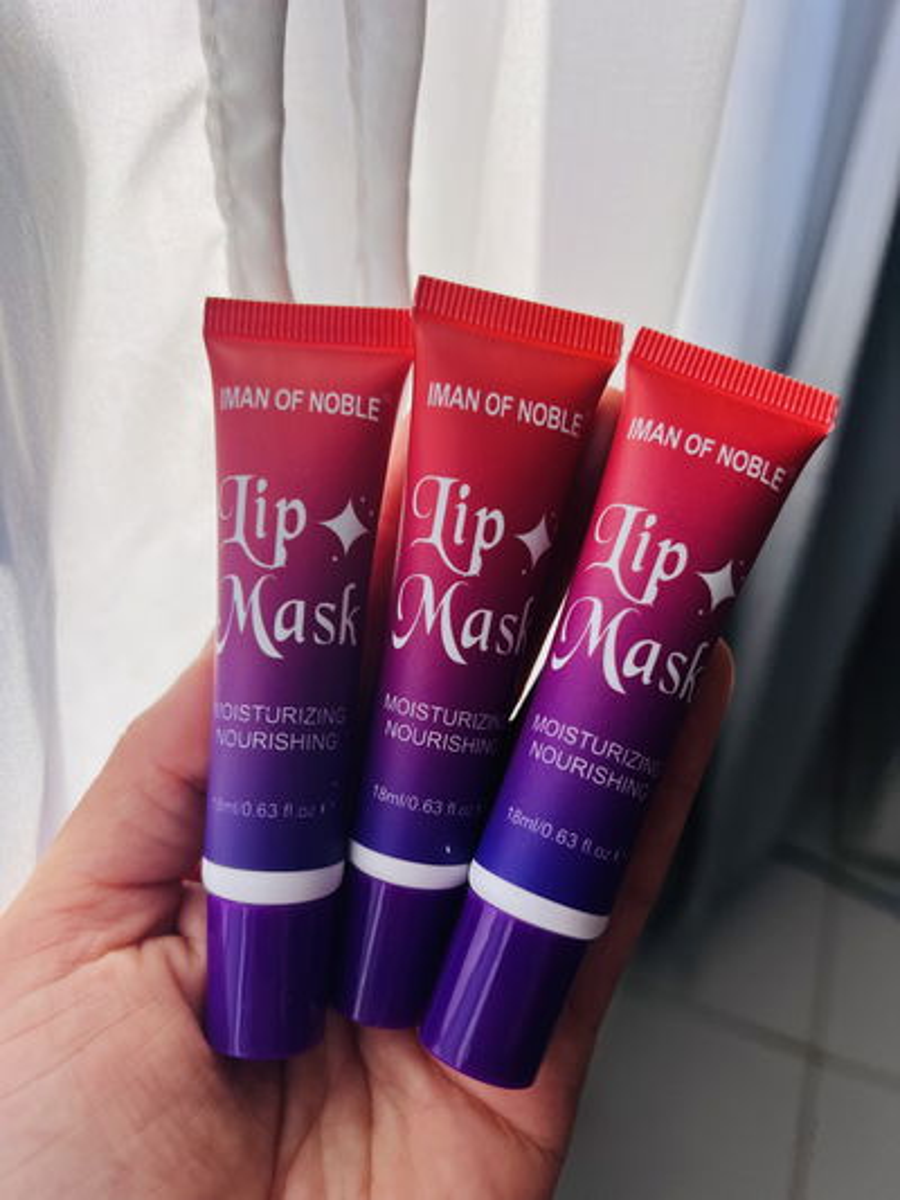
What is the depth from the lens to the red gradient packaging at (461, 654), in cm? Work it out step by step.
Edges: (522, 299), (357, 1023)
Real span across the view ≈ 11.0 cm
Span in the image = √((522 - 357)² + (1023 - 299)²) = 743 px
Focal length ≈ 900 px
Depth = focal length · real span / span in the image = 900 · 11.0 / 743 = 13.3 cm
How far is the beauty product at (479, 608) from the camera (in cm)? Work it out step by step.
Edges: (489, 292), (401, 1030)
Real span across the view ≈ 11.1 cm
Span in the image = √((489 - 401)² + (1030 - 292)²) = 743 px
Depth = focal length · real span / span in the image = 900 · 11.1 / 743 = 13.4 cm
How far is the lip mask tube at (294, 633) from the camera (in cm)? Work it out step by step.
Edges: (304, 306), (304, 1047)
Real span across the view ≈ 10.9 cm
Span in the image = 1047 - 306 = 741 px
Depth = focal length · real span / span in the image = 900 · 10.9 / 741 = 13.2 cm
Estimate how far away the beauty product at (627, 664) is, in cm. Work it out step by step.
Edges: (746, 361), (503, 1090)
Real span across the view ≈ 11.1 cm
Span in the image = √((746 - 503)² + (1090 - 361)²) = 768 px
Depth = focal length · real span / span in the image = 900 · 11.1 / 768 = 13.0 cm
